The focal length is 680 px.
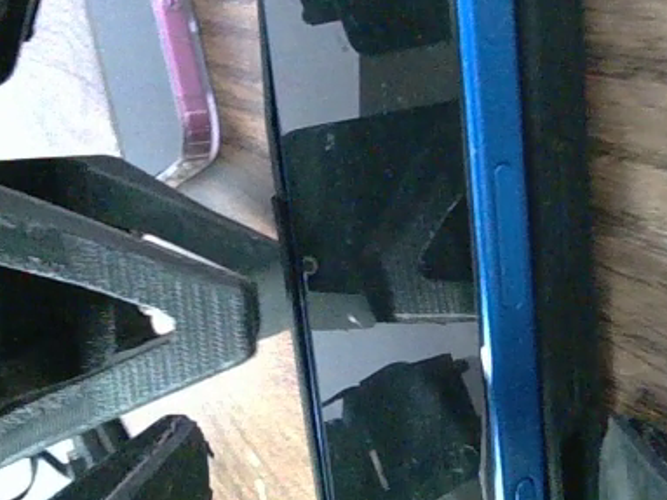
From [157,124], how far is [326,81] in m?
0.11

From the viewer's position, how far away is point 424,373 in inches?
4.12

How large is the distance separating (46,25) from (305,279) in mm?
306

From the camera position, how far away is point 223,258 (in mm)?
169

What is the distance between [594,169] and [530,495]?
0.04m

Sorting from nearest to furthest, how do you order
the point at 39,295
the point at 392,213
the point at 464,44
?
the point at 464,44, the point at 392,213, the point at 39,295

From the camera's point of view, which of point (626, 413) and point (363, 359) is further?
point (363, 359)

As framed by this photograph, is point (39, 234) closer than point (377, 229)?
No

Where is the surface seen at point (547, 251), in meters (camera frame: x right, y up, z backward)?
(0.028, 0.000, -0.087)

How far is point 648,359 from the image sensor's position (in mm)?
89

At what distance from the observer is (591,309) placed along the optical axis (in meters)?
0.09

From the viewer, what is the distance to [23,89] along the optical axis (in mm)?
469

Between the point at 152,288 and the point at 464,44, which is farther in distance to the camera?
the point at 152,288

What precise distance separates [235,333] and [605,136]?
7.6 cm

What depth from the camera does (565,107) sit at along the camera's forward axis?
3.33 inches

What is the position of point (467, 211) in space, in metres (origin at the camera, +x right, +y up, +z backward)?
(0.018, 0.005, -0.088)

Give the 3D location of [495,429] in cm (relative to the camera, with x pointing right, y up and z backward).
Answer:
(2.2, -2.4, -9.1)

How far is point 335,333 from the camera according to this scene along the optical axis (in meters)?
0.13

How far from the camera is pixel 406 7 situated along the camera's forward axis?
91 millimetres

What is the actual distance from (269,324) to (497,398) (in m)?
0.09

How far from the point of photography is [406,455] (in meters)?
0.12

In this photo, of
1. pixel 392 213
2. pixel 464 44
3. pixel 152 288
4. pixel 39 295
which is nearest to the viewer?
pixel 464 44
